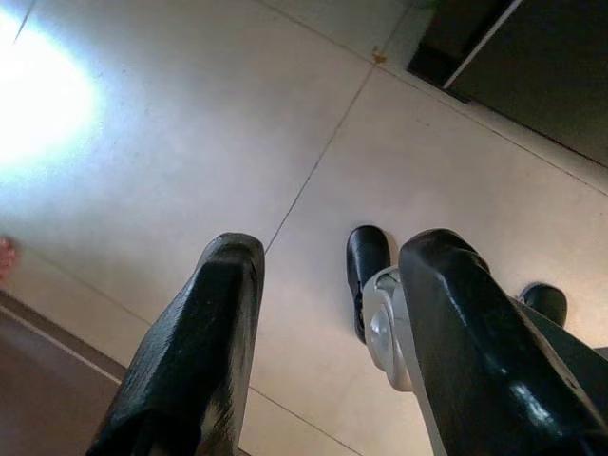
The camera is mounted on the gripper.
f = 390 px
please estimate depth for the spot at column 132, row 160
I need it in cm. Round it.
The camera is 68 cm from the spot at column 132, row 160.
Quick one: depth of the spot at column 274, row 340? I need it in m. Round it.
The camera is 0.68 m from the spot at column 274, row 340.
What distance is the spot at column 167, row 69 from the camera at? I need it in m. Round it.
Estimated at 0.66 m.
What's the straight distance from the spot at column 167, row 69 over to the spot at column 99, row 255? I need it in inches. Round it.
They're about 14 in apart.
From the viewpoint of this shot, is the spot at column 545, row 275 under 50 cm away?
No
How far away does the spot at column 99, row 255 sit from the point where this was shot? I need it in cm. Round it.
The camera is 70 cm from the spot at column 99, row 255.
